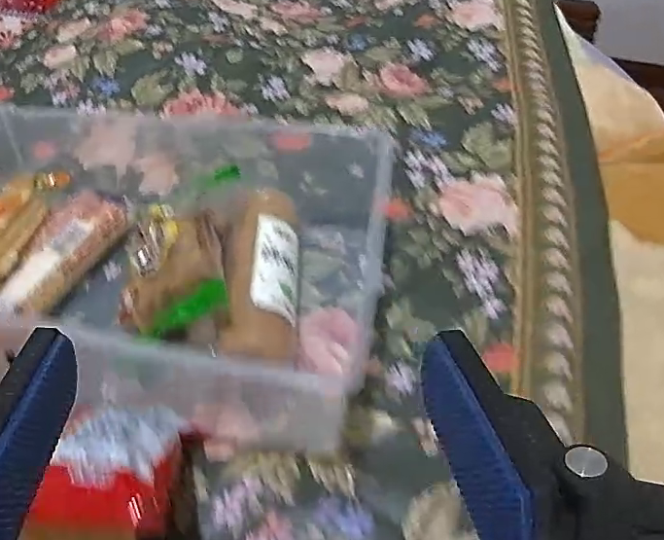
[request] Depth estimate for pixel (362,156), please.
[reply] About 320 millimetres.
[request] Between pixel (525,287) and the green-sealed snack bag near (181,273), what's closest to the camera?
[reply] The green-sealed snack bag near (181,273).
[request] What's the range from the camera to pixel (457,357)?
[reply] About 108 millimetres.
